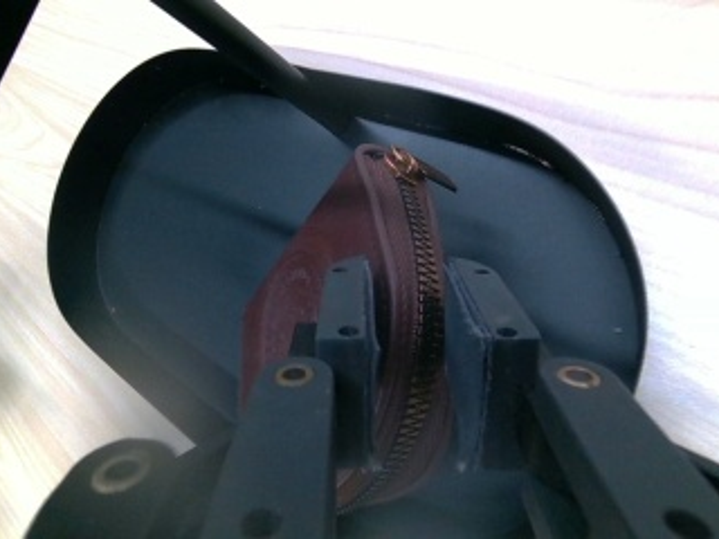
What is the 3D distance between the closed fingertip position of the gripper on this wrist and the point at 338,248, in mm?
24

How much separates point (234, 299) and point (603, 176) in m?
0.16

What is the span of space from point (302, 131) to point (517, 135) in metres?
0.11

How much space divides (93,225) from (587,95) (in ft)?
0.88

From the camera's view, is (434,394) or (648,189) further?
(648,189)

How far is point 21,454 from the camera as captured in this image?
0.29m

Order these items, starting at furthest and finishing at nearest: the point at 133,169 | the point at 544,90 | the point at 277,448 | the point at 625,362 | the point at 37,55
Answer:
the point at 37,55 → the point at 133,169 → the point at 544,90 → the point at 625,362 → the point at 277,448

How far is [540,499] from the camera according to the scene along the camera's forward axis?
0.07 m

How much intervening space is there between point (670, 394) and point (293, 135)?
18.3 centimetres

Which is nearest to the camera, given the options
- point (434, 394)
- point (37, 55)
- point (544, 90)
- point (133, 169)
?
point (434, 394)

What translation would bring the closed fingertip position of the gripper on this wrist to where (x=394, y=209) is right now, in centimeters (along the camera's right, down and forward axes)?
(-0.1, -2.1, 0.5)

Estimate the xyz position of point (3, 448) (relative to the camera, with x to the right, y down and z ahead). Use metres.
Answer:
(-0.217, 0.109, 0.297)

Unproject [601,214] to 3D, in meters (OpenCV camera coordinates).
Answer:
(0.079, -0.018, 0.158)

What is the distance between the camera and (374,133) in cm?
20.9

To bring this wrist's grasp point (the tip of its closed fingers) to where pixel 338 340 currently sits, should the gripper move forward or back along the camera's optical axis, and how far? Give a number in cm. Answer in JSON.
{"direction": "back", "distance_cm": 3.7}

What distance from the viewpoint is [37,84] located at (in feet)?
1.24

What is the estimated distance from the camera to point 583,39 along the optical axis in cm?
17.7

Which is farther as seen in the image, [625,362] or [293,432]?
[625,362]

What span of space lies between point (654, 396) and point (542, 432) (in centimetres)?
9.8

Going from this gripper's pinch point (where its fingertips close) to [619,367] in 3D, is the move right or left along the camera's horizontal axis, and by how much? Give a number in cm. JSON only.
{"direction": "right", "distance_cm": 7.0}

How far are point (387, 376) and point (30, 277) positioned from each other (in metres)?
0.31

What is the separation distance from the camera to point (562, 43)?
0.18 metres

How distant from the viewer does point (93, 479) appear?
0.183 feet

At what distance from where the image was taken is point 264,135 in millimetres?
243

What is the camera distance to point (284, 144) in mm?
235

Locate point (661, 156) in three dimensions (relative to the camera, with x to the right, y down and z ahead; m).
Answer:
(0.098, -0.037, 0.157)
